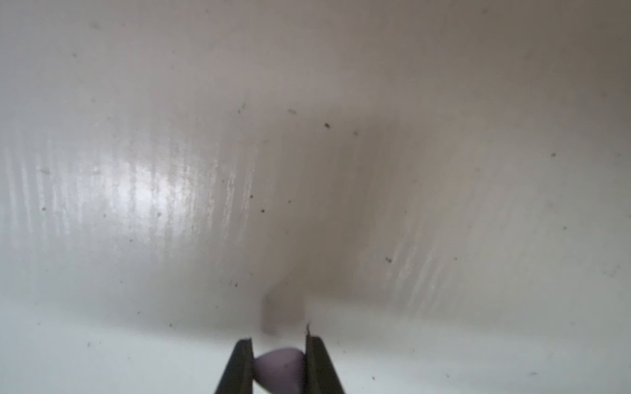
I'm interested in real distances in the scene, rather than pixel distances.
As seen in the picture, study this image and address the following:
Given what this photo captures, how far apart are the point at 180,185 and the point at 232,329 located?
0.170 feet

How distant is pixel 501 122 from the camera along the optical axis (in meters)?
0.093

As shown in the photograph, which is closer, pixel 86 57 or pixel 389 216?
pixel 86 57

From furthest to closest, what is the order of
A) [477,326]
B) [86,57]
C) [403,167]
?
1. [477,326]
2. [403,167]
3. [86,57]

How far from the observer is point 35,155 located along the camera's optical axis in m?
0.076

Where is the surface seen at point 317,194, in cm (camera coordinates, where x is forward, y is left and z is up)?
(9.4, 0.0, 0.1)

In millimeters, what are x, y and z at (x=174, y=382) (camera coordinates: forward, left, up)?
(112, 52, -63)

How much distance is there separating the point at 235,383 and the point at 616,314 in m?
0.133

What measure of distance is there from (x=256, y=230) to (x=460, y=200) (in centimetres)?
6.2

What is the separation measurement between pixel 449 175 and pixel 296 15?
0.199 feet

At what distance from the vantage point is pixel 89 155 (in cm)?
7.8

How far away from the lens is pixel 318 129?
3.40 inches

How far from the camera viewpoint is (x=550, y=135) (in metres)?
0.097

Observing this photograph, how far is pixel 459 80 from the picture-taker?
0.286 ft

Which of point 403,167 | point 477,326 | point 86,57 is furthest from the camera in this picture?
point 477,326

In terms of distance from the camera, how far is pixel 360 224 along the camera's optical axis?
9.9cm

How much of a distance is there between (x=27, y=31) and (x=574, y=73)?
141 mm

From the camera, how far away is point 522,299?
0.118 meters

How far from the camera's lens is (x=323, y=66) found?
0.264 feet

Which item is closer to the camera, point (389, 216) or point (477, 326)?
point (389, 216)

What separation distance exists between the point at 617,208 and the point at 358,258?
0.266 feet

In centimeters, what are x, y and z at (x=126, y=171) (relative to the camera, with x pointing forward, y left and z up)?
(8.1, 5.4, 0.7)

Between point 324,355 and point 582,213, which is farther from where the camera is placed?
point 582,213
